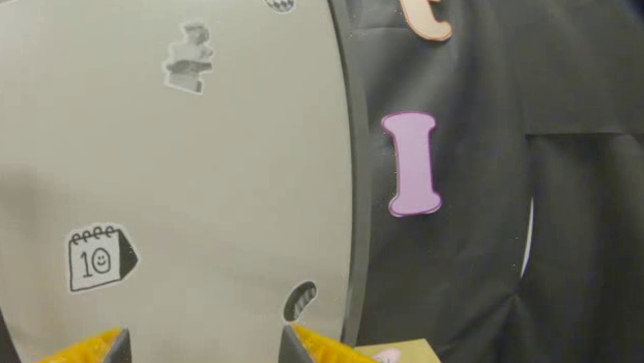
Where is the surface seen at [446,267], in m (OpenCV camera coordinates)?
(0.396, 0.270, 0.920)

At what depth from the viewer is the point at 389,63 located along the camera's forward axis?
2.843ft

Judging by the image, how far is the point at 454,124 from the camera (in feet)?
2.920

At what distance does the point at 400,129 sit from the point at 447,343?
0.788 meters

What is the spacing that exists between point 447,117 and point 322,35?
0.635m

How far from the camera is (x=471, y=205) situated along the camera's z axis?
910mm

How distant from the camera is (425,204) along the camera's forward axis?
2.946 ft

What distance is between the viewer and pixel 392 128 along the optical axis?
2.876 feet

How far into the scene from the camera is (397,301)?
91.8 cm

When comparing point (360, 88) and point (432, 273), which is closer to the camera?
point (360, 88)

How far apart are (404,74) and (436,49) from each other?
6.23 inches

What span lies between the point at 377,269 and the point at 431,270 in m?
0.174

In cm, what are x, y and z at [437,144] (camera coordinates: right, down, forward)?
(33.4, -11.6, 89.1)

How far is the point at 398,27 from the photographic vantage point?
0.859 meters

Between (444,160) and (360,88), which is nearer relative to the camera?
(360,88)

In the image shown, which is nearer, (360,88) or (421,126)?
(360,88)

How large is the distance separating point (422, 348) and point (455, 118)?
0.721 m

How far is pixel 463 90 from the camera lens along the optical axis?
883 mm

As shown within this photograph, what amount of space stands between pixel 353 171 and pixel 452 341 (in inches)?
36.54

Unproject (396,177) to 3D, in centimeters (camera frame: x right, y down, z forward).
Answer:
(20.4, -1.3, 88.8)

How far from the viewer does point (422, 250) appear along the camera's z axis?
912 millimetres
